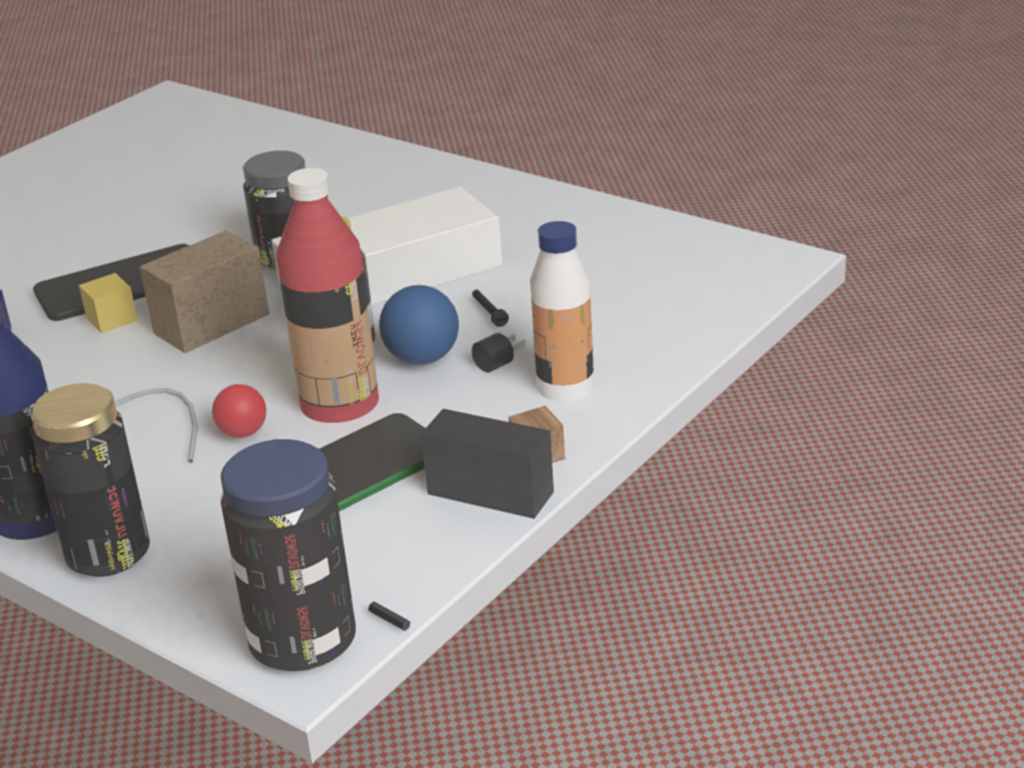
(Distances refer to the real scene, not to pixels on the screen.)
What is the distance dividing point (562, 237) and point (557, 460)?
0.556 ft

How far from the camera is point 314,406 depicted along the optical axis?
131.5cm

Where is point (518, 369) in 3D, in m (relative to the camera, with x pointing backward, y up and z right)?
(-1.370, 0.012, 0.005)

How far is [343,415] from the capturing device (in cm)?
131.6

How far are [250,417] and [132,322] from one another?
9.82 inches

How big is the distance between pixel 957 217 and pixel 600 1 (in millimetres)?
1429

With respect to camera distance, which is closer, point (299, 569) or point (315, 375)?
point (299, 569)

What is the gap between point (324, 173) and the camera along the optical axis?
124.2 cm

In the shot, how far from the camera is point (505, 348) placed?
1.36m

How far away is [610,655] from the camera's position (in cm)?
211.1

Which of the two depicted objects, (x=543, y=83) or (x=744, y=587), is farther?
(x=543, y=83)

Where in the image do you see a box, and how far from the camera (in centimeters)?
(205, 291), 141.7 centimeters

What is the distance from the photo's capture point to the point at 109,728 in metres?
2.06

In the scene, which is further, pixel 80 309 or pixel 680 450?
pixel 680 450

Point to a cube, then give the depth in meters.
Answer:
[108,303], 1.457 meters

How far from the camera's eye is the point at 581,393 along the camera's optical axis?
1325 millimetres

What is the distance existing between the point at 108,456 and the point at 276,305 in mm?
393

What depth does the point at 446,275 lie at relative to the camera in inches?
59.09

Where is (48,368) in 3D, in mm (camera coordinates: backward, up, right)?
(-1420, 13, -398)
